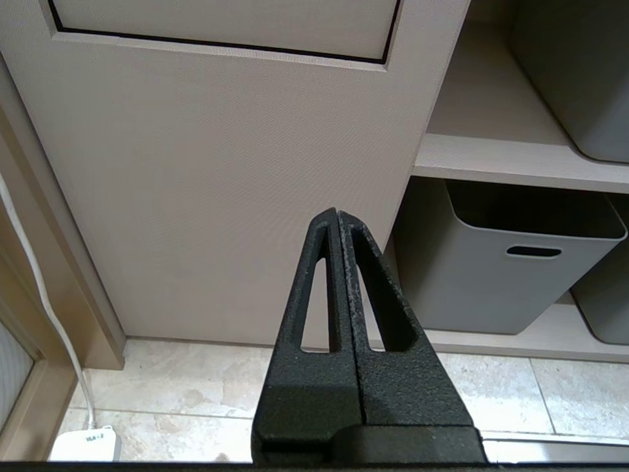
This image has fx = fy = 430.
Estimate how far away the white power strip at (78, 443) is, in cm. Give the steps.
Actual span ≈ 10.0 cm
Endpoints: (54, 443), (120, 443)
Span in the image = 120 − 54 = 66 px
Distance = focal length × actual span ÷ span in the image = 430 × 10.0 ÷ 66 = 65.2 cm
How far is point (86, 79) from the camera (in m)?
0.400
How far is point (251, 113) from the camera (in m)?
0.427
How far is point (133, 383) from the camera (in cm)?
77.6
